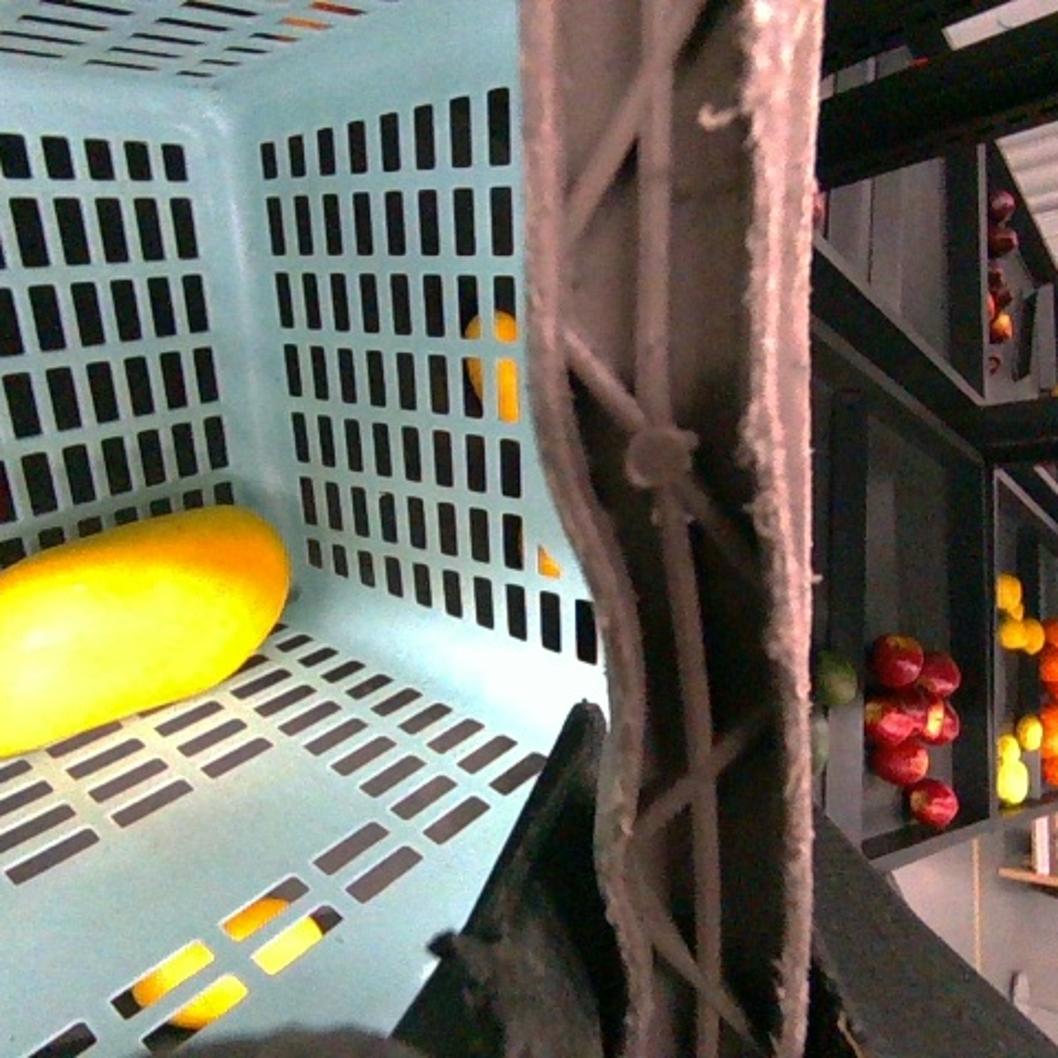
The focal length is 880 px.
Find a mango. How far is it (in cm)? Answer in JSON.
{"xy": [131, 618], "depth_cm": 27.5}
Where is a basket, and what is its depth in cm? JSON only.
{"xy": [190, 243], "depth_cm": 31.4}
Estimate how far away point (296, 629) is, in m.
0.36
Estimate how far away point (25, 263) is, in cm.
27.4
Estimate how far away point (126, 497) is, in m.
0.31
